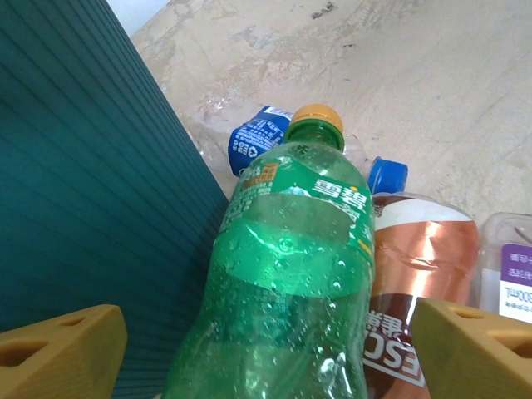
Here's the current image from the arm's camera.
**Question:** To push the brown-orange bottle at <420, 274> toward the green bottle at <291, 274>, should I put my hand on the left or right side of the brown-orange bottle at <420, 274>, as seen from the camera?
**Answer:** right

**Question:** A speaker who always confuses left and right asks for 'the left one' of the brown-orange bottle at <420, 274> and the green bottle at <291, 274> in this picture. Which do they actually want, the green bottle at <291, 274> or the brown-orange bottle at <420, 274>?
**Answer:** the brown-orange bottle

